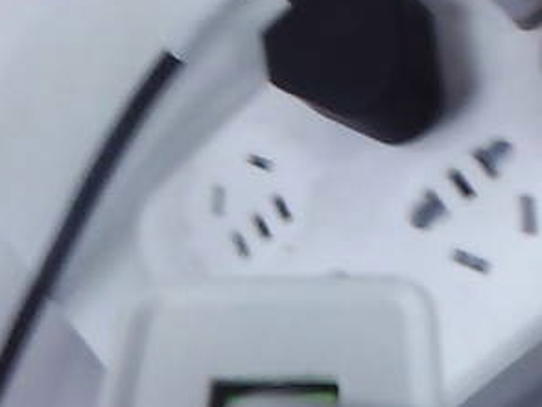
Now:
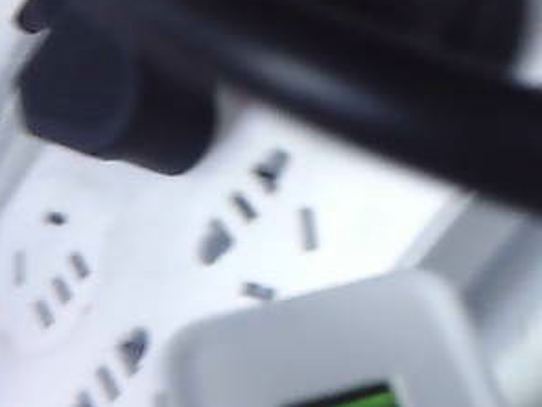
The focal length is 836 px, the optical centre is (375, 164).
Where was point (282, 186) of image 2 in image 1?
[504, 172]
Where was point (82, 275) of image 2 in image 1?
[285, 217]
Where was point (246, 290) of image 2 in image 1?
[456, 257]
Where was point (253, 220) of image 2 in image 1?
[470, 197]
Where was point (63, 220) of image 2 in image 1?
[268, 165]
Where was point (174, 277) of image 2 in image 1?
[382, 234]
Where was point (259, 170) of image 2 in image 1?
[479, 154]
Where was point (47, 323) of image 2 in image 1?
[243, 254]
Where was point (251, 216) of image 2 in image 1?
[468, 193]
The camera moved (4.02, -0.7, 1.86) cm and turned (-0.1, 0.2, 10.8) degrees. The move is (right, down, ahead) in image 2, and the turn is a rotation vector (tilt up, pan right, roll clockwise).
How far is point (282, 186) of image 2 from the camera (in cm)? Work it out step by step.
Match in image 1: (504, 172)
Lens distortion: small
With the camera's turn undone = (504, 172) rotated by (0.1, -0.2, -10.8) degrees = (500, 147)
Parallax in x = 500 − 282 = 218 px
Pixels from centre = 500 − 375 = 125 px
Depth = (focal length × move right − pixels from centre × move ahead) ÷ parallax = (836 × 4.02 − 125 × 1.86) ÷ 218 = (3360.72 − 232.5) ÷ 218 = 3128.22 ÷ 218 = 14.3 cm
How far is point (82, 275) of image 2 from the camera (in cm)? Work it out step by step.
Match in image 1: (285, 217)
Lens distortion: small
With the camera's turn undone = (285, 217) rotated by (0.1, -0.2, -10.8) degrees = (293, 232)
Parallax in x = 293 − 82 = 211 px
Pixels from centre = 293 − 375 = -82 px
Depth = (focal length × move right − pixels from centre × move ahead) ÷ parallax = (836 × 4.02 − (-82) × 1.86) ÷ 211 = (3360.72 − (-152.52)) ÷ 211 = 3513.24 ÷ 211 = 16.7 cm
